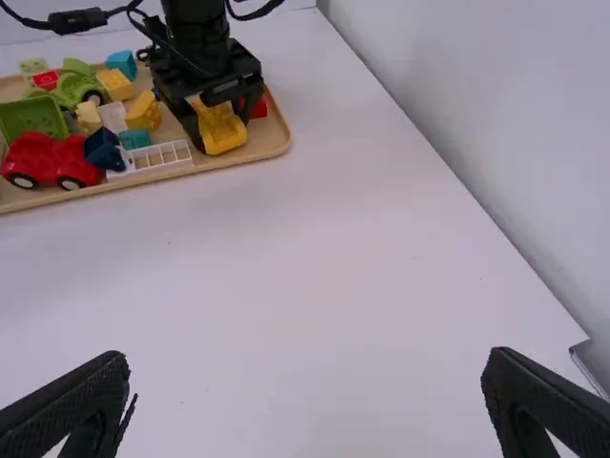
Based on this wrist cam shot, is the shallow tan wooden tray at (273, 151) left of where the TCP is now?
Yes
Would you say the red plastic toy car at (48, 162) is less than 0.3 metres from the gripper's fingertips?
No
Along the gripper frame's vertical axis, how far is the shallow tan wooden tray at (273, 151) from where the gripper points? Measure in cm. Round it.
down: 4
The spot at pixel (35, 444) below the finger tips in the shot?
Yes
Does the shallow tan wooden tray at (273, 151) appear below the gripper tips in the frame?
No
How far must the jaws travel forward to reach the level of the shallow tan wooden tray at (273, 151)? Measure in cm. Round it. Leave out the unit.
39
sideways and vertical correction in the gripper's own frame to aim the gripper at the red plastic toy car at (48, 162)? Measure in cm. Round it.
left: 28; down: 3
